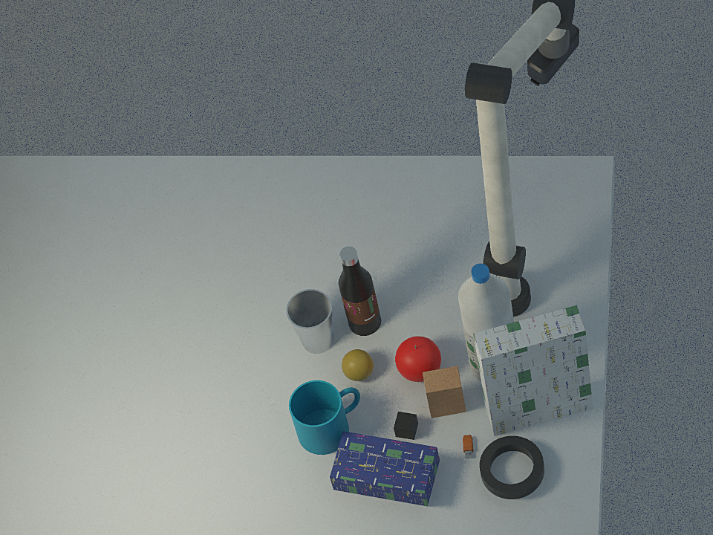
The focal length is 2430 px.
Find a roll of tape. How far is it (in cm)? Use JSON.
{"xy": [512, 488], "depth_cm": 414.1}
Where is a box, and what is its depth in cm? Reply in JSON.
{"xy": [444, 391], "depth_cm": 418.8}
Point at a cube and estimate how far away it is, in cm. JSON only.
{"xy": [405, 425], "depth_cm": 422.1}
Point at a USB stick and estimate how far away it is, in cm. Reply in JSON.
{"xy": [468, 446], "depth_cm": 421.1}
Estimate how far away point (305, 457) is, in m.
4.25
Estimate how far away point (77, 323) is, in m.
4.46
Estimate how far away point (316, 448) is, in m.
4.23
